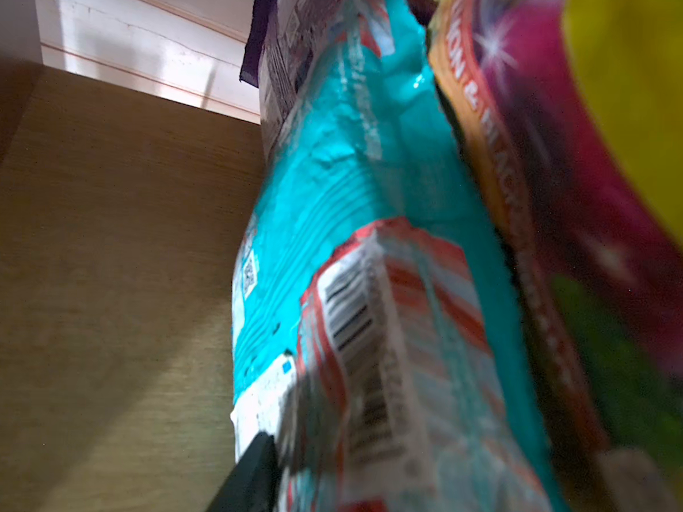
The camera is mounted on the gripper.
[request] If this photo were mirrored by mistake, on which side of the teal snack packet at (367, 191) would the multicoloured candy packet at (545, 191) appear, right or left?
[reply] left
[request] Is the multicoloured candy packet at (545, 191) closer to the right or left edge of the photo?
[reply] right
